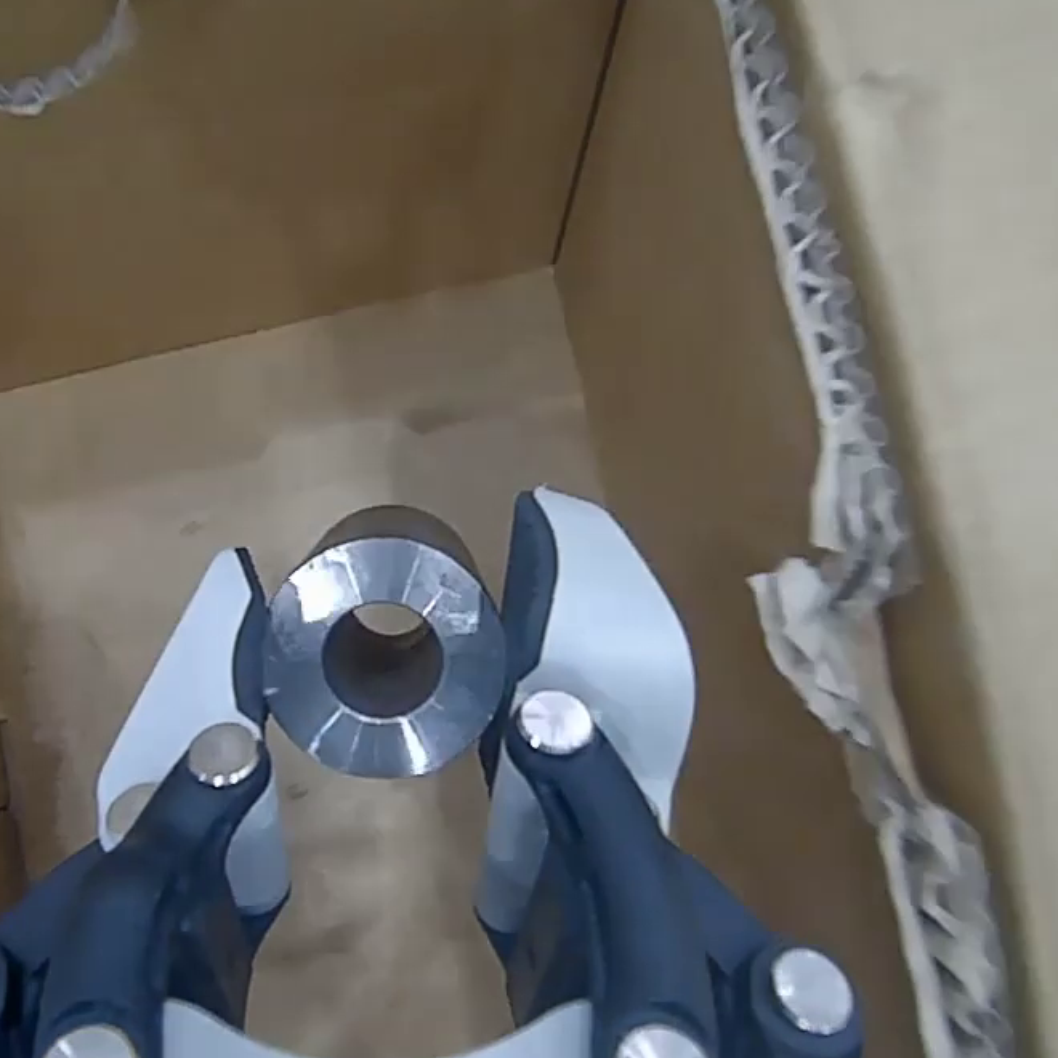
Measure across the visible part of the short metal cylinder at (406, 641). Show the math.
Physical size ≈ 3.4 cm
Edges: (266, 641), (504, 641)
Apparent size = 504 − 266 = 238 px
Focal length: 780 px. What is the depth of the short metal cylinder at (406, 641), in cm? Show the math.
Distance from the camera = focal length × physical size / apparent size = 780 × 3.4 / 238 = 11.1 cm
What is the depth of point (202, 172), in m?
0.19
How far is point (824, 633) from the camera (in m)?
0.11
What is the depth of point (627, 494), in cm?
23.8
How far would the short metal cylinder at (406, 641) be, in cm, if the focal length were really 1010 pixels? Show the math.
Distance from the camera = focal length × physical size / apparent size = 1010 × 3.4 / 238 = 14.4 cm
